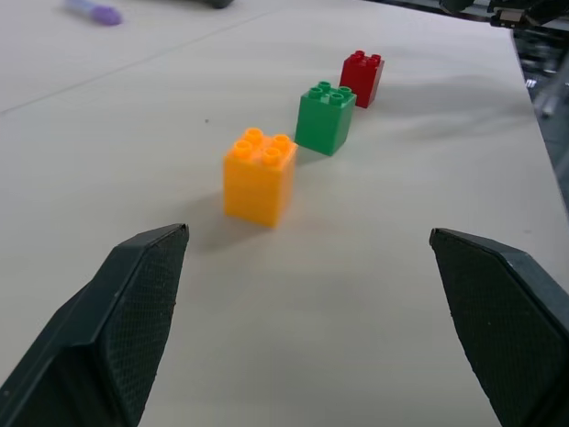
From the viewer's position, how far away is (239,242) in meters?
0.178

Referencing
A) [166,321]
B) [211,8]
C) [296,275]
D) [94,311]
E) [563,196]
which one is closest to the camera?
[94,311]

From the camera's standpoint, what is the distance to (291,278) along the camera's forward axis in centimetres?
16.2

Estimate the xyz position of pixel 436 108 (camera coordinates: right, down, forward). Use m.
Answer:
(0.139, -0.096, 0.330)

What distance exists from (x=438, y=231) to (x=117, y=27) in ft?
1.553

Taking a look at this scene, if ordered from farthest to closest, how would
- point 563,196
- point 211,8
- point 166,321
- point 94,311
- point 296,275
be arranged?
point 211,8, point 563,196, point 296,275, point 166,321, point 94,311

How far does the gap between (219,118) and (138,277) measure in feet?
0.746

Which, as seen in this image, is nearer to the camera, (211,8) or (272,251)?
(272,251)

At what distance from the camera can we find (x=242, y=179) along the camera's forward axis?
0.599 feet

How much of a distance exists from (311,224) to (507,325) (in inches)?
5.05

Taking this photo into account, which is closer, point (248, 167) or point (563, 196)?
point (248, 167)

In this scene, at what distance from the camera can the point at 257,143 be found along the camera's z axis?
187 millimetres

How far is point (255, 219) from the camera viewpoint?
191 mm

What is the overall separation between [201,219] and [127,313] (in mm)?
126

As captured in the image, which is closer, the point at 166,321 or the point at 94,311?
the point at 94,311

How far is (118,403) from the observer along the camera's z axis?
0.202 ft

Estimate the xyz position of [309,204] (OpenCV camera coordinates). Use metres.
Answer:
(0.014, -0.005, 0.205)

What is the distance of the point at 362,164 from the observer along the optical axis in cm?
24.5

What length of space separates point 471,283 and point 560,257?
5.97 inches

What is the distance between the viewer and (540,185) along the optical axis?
24.7 centimetres

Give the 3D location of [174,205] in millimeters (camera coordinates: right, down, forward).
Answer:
(-59, -4, 196)

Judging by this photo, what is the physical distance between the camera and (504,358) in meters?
0.068

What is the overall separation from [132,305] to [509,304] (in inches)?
2.79
